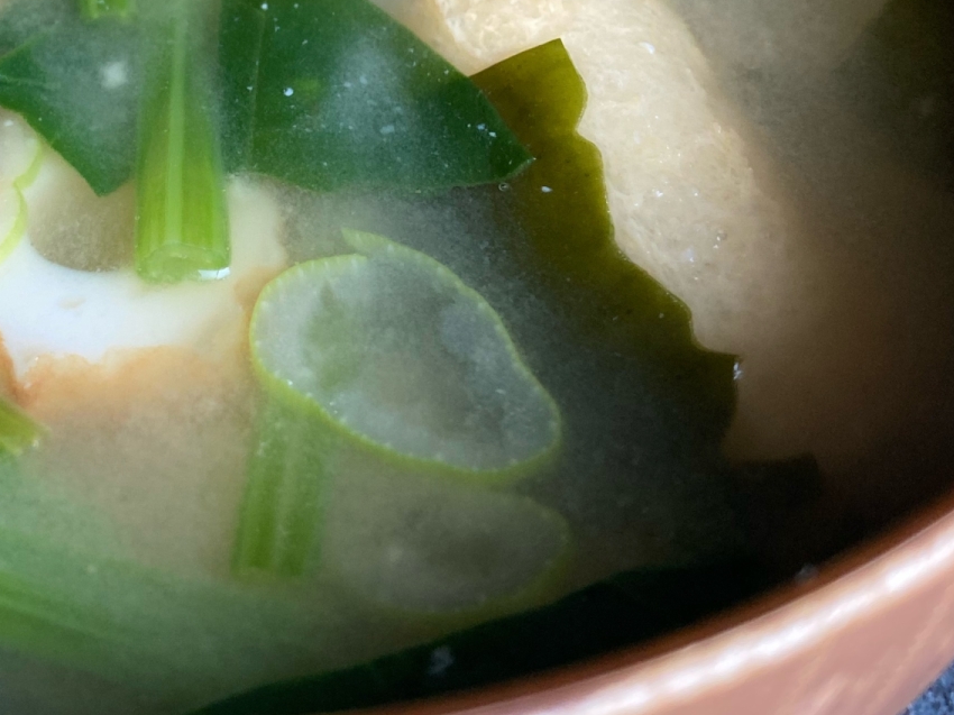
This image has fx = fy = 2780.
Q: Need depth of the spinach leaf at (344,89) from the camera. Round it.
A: Around 21 cm.
